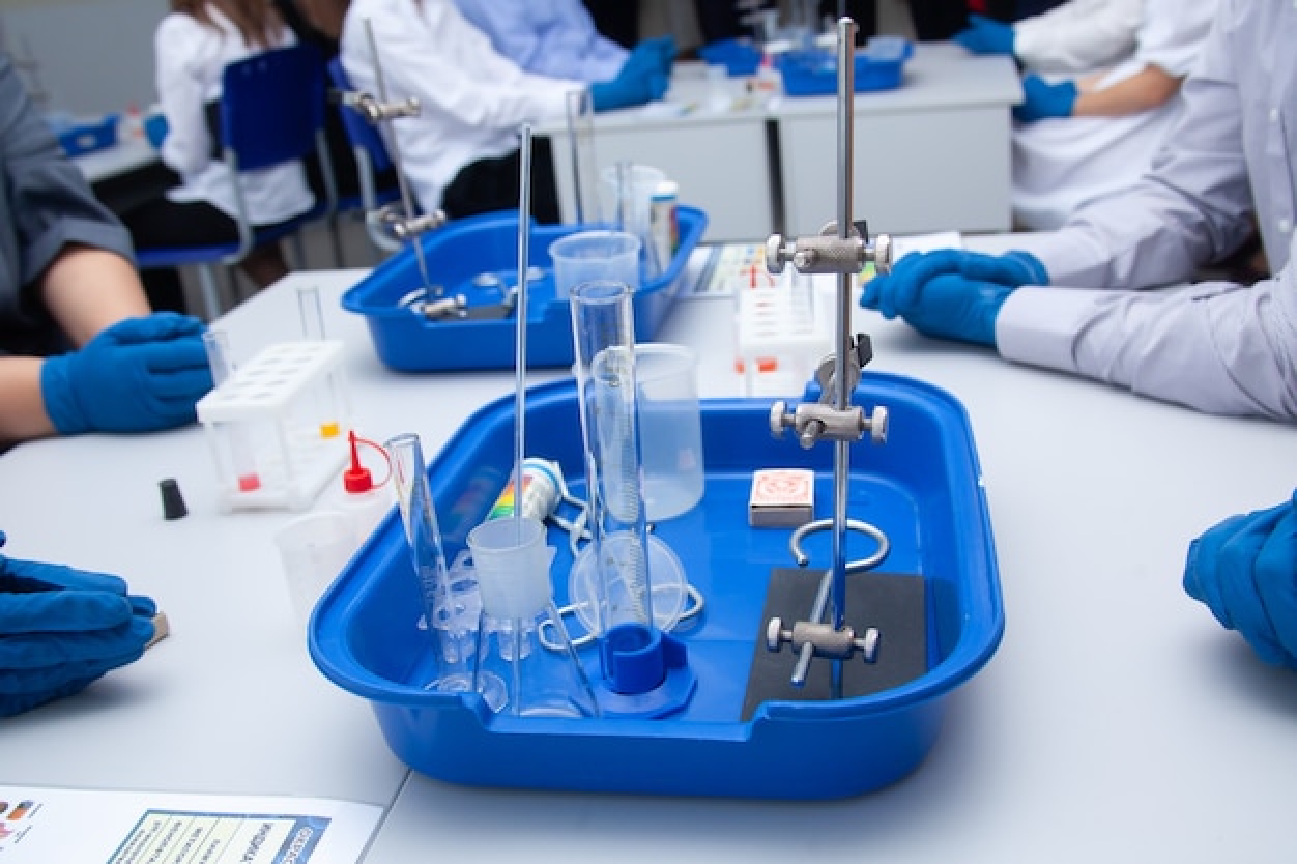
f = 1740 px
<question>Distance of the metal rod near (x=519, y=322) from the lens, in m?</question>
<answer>approx. 0.923 m</answer>
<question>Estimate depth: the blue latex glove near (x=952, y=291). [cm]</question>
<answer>approx. 130.8 cm</answer>
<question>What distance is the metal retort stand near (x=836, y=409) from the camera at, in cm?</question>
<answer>approx. 85.9 cm</answer>
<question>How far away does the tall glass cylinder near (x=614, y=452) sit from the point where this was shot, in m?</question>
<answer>approx. 0.947 m</answer>
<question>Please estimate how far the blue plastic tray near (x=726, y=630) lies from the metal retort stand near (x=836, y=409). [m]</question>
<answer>approx. 0.185 m</answer>
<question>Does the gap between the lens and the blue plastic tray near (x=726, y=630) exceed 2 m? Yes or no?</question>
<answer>no</answer>
